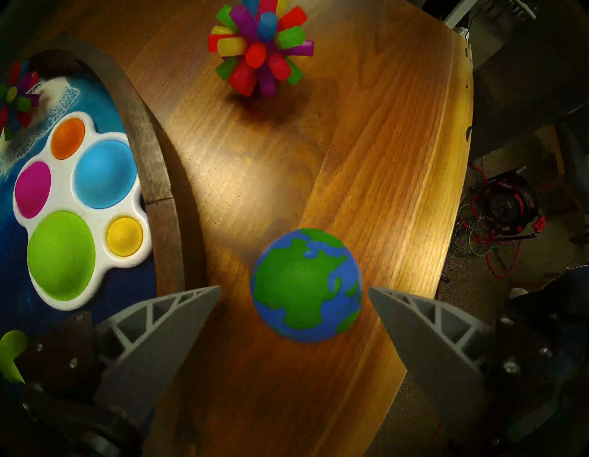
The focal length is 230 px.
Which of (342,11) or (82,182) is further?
(342,11)

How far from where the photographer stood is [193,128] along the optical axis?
16.4 cm

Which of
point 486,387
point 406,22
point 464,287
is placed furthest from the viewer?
point 464,287

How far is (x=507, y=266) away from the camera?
1.08 meters

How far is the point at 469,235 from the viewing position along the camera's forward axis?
3.423 feet

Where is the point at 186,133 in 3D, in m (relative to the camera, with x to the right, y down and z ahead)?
(-0.083, -0.074, 0.163)

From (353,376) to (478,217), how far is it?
1.29 metres

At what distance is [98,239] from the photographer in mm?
126

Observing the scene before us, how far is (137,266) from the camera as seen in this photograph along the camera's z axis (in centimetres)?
13.3

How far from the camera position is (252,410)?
147mm

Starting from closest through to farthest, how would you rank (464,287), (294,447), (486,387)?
(486,387), (294,447), (464,287)

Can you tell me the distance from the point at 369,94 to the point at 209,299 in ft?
0.70

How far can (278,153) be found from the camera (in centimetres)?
17.3

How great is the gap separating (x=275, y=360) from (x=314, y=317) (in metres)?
0.08

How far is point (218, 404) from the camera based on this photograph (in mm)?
144

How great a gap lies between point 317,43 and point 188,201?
7.60 inches

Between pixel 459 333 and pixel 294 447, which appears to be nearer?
pixel 459 333

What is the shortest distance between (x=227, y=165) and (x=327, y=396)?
19.1 cm

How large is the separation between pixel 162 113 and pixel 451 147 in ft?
0.87

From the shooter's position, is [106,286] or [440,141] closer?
[106,286]

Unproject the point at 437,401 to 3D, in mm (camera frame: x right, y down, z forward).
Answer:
(48, 57, 61)

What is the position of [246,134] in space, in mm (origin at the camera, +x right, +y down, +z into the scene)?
(-37, -75, 171)

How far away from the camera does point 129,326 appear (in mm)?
66
